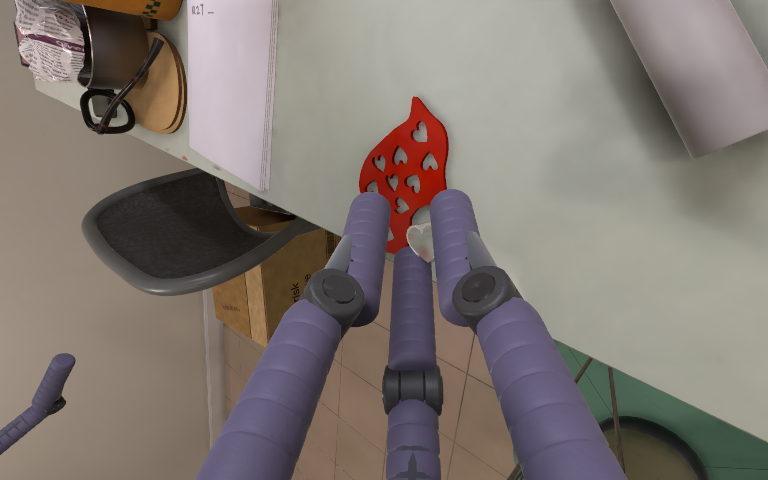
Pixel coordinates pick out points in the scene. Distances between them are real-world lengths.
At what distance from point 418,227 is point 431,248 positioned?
0.041 ft

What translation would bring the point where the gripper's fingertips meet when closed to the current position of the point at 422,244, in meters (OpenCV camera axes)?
(0.005, 0.000, 0.015)

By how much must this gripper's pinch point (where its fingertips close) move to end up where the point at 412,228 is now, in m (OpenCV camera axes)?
(0.001, -0.006, 0.010)

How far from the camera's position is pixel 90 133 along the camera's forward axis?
4.787ft

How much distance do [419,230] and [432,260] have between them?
0.58 inches

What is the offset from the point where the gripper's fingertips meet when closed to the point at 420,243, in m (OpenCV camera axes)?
(0.005, -0.001, 0.014)

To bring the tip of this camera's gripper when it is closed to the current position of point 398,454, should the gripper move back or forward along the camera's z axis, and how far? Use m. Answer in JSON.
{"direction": "back", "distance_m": 0.032}

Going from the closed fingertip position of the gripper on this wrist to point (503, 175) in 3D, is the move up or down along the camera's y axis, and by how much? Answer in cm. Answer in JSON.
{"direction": "up", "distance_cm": 3.1}

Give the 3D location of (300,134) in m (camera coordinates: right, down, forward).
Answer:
(-0.056, -0.070, 0.264)

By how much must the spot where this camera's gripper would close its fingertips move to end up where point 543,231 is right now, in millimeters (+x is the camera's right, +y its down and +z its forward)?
(60, -5, 40)

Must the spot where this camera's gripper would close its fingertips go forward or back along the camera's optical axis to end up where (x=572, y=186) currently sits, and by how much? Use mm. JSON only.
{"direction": "forward", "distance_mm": 29}

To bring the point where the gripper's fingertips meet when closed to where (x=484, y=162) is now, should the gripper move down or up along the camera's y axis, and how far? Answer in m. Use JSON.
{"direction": "up", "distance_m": 0.037}

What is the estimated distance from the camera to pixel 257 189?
312 millimetres

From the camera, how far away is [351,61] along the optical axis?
0.727 ft

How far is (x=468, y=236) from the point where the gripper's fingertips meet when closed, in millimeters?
26

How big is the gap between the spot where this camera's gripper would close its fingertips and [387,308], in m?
1.19

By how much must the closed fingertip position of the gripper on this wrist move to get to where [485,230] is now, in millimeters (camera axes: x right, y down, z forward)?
(39, -6, 58)

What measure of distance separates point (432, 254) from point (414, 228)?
1.2cm

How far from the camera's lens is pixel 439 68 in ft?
0.61

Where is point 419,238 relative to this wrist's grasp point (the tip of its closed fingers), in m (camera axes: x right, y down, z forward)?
(0.004, -0.002, 0.015)
